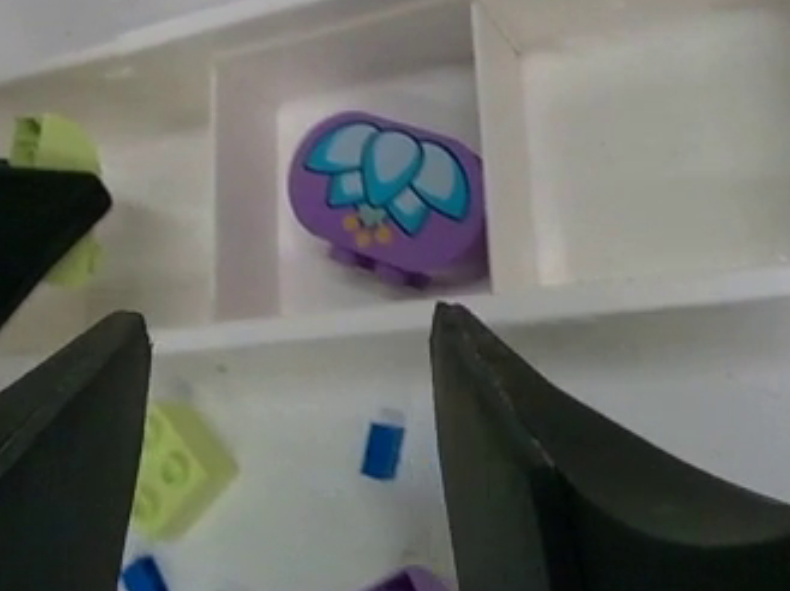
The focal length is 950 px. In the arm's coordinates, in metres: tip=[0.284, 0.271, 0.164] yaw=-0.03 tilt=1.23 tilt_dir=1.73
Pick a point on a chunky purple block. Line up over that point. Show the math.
Chunky purple block: at (382, 188)
Where the gripper would land: (550, 405)
Error right in the picture: about -0.030 m
Error up in the picture: about 0.058 m
Picture right, in the arm's axes = (cos(yaw), sin(yaw)) = (cos(-0.03), sin(-0.03)) = (1.000, -0.030)
Picture up, in the arm's axes = (-sin(yaw), cos(yaw)) = (0.030, 1.000)
Move = error right * picture right + error up * picture up = -0.030 * (1.000, -0.030) + 0.058 * (0.030, 1.000) = (-0.028, 0.059) m
Goal = tip + move = (0.284, 0.271) + (-0.028, 0.059) = (0.256, 0.330) m
Distance to move = sqrt((-0.028)^2 + 0.059^2) = 0.065 m
Lined up already (within 0.02 m)? 0.065 >= 0.02, so no
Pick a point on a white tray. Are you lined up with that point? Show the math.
White tray: at (649, 61)
Where the gripper would land: (550, 405)
Error right in the picture: about 0.040 m
Error up in the picture: about 0.093 m
Picture right, in the arm's axes = (cos(yaw), sin(yaw)) = (cos(-0.03), sin(-0.03)) = (1.000, -0.030)
Picture up, in the arm's axes = (-sin(yaw), cos(yaw)) = (0.030, 1.000)
Move = error right * picture right + error up * picture up = 0.040 * (1.000, -0.030) + 0.093 * (0.030, 1.000) = (0.043, 0.092) m
Goal = tip + move = (0.284, 0.271) + (0.043, 0.092) = (0.327, 0.363) m
Distance to move = sqrt(0.043^2 + 0.092^2) = 0.102 m
Lined up (within 0.02 m)? 0.102 >= 0.02, so no
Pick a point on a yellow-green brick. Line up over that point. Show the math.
Yellow-green brick: at (186, 462)
Where the gripper would land: (550, 405)
Error right in the picture: about -0.113 m
Error up in the picture: about -0.011 m
Picture right, in the arm's axes = (cos(yaw), sin(yaw)) = (cos(-0.03), sin(-0.03)) = (1.000, -0.030)
Picture up, in the arm's axes = (-sin(yaw), cos(yaw)) = (0.030, 1.000)
Move = error right * picture right + error up * picture up = -0.113 * (1.000, -0.030) + (-0.011) * (0.030, 1.000) = (-0.113, -0.008) m
Goal = tip + move = (0.284, 0.271) + (-0.113, -0.008) = (0.171, 0.263) m
Distance to move = sqrt((-0.113)^2 + (-0.008)^2) = 0.113 m
Lined up already (within 0.02 m)? 0.113 >= 0.02, so no
